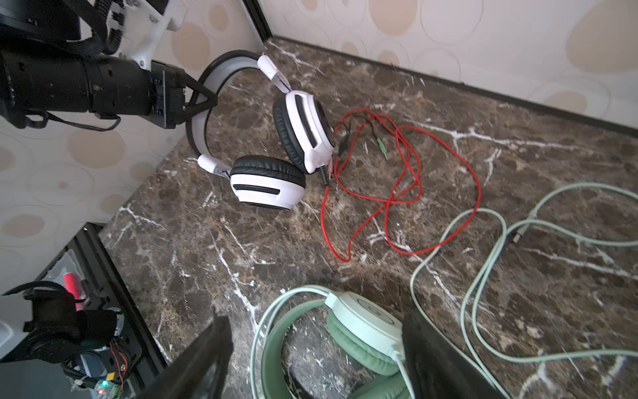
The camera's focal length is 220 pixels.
In image terms, which way, right or left, should the gripper shift to go from the mint green headphones @ <364, 329> over to the white-and-black headphones @ <266, 180>?
=> left
If I drag the white-and-black headphones @ <266, 180> straight toward the mint green headphones @ <364, 329>, which way does it move in the image, left or right?
=> right
